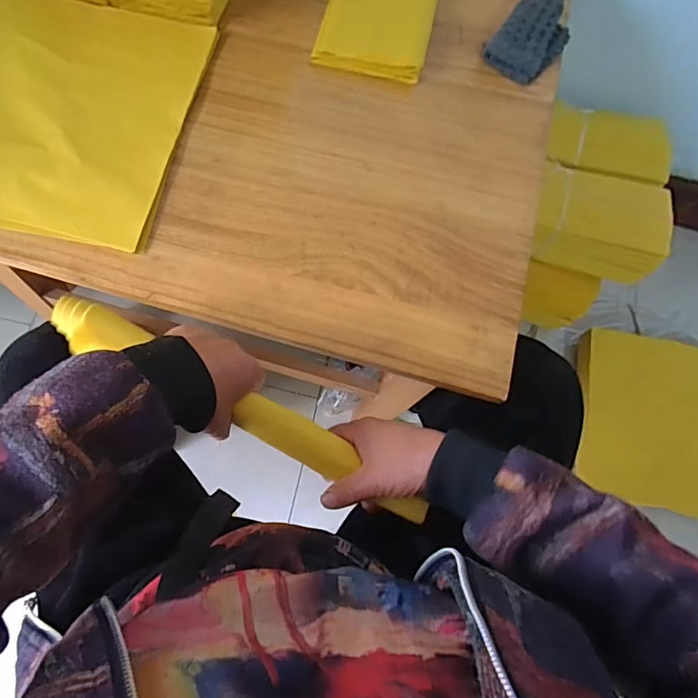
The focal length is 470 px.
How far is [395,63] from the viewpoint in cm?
55.8

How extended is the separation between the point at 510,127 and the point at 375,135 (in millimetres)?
149

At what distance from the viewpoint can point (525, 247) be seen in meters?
0.517

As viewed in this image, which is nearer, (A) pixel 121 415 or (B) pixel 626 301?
(A) pixel 121 415

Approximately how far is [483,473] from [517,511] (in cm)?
3.4

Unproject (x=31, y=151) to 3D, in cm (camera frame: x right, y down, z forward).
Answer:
(-33.4, -20.5, 45.0)

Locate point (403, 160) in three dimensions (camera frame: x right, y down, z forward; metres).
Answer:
(0.050, -0.198, 0.529)

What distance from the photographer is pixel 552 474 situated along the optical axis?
0.340m

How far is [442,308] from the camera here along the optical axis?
475mm

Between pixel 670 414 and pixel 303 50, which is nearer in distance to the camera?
pixel 303 50

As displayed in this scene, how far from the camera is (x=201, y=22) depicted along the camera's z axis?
542 millimetres

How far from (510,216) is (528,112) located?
136 mm

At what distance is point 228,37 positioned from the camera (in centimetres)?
55.4

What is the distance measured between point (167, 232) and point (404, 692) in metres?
0.426

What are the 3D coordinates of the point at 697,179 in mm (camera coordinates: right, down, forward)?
(663, -324, 1073)

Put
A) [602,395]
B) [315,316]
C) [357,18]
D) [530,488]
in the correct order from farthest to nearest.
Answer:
[602,395] → [357,18] → [315,316] → [530,488]

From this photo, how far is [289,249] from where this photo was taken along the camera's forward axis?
18.74 inches

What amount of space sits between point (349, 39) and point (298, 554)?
0.546m

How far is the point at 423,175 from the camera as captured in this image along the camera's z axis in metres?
0.525

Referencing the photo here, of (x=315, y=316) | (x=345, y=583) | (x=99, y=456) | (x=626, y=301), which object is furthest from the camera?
(x=626, y=301)

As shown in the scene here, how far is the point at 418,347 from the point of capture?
458 millimetres

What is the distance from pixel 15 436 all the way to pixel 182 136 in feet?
1.292
